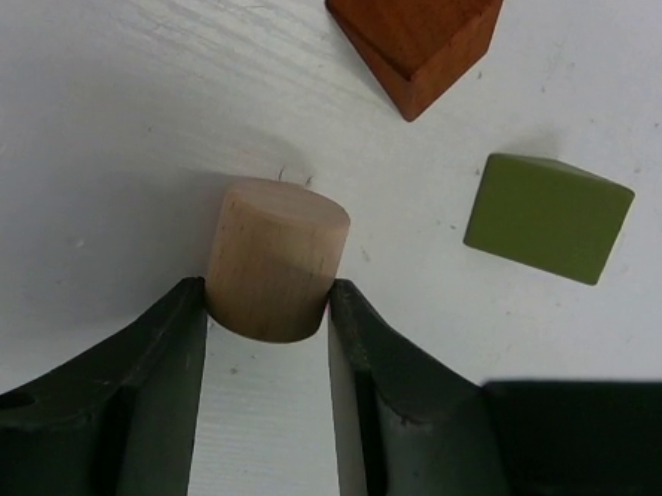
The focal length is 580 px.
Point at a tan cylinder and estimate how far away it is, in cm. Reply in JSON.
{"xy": [276, 256], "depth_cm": 12.4}
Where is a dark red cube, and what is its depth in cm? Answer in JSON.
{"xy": [418, 15], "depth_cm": 12.8}
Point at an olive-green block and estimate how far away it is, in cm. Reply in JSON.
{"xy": [549, 219], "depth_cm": 16.2}
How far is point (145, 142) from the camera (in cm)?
13.1
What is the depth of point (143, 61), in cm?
12.4
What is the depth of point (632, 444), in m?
0.032
